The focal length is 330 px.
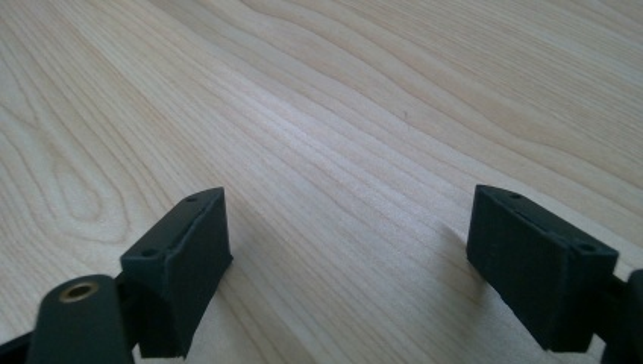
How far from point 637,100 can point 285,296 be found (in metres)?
0.16

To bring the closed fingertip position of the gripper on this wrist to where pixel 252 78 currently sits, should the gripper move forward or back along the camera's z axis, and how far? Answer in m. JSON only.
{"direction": "forward", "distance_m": 0.029}

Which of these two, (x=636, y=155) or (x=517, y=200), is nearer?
(x=517, y=200)

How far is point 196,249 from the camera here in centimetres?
6.9

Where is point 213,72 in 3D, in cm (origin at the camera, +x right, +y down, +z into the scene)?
(-4.7, -4.8, 14.3)

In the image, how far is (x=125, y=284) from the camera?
0.06m

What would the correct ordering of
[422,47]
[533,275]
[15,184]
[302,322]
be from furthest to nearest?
1. [422,47]
2. [15,184]
3. [302,322]
4. [533,275]

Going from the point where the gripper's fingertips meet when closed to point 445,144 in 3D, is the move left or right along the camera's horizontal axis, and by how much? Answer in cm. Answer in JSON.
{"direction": "right", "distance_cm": 3.8}

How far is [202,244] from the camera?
0.07 m

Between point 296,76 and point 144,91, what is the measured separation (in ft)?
0.21

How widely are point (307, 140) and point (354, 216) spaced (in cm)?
3.5

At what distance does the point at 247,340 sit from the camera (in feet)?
0.30

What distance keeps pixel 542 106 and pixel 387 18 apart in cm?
8.1

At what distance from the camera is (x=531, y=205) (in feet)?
0.25

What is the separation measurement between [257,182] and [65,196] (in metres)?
0.07

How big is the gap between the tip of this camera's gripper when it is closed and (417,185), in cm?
2.6

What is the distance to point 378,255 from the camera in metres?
0.10

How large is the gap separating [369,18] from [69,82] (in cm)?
13.8

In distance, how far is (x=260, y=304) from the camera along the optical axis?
9.7 cm

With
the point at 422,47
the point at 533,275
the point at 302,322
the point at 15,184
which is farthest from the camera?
the point at 422,47

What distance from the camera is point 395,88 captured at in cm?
13.8

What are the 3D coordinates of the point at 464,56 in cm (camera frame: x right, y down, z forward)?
(6.5, -5.6, 14.8)

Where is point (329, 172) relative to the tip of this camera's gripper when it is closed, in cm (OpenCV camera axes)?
(-0.6, -1.0, 0.6)

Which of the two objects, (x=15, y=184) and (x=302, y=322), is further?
(x=15, y=184)

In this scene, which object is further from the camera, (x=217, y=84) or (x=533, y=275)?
(x=217, y=84)

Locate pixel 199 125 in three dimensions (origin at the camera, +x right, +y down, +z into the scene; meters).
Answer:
(-0.048, -0.022, 0.129)

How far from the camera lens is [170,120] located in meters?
0.13
